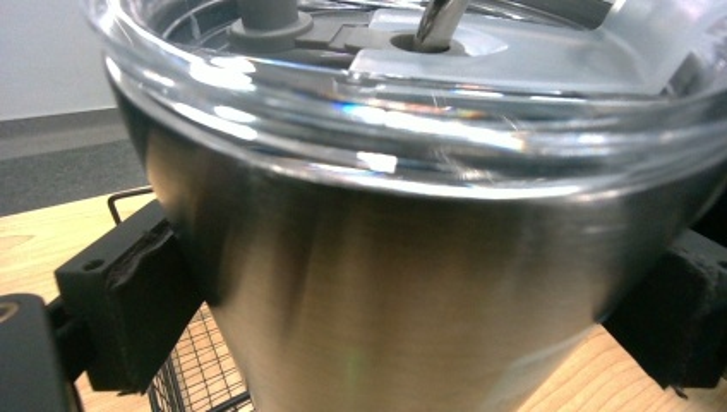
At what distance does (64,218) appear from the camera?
37.2cm

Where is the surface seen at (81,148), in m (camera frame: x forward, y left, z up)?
(1.339, 1.024, 0.210)

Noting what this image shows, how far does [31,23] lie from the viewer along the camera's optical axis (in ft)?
3.835

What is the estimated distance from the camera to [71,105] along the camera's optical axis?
4.520 ft

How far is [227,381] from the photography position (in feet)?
0.902

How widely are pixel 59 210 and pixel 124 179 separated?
0.998m

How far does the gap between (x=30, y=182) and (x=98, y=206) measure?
1.132 m

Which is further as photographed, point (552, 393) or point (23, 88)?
point (23, 88)

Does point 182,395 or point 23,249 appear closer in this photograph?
point 182,395

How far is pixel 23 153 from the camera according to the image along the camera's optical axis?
1282 mm

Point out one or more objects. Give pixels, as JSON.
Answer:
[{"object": "steel tumbler", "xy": [412, 284]}]

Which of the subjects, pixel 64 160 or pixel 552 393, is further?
pixel 64 160

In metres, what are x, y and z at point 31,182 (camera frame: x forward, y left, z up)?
(1.191, 1.071, 0.076)

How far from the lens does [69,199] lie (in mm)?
1149

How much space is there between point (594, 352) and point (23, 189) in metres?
1.535

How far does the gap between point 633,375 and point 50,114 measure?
179.3cm

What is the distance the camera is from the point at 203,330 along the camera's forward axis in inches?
11.89

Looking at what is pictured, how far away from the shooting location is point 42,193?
116.2 centimetres
